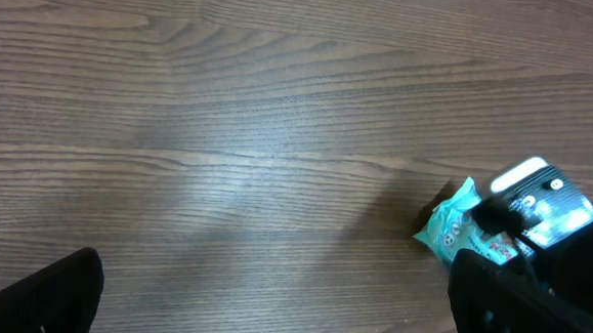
How far would the fingers have to move in a straight line to touch the teal packet at (450, 234)?
around 28.8 cm

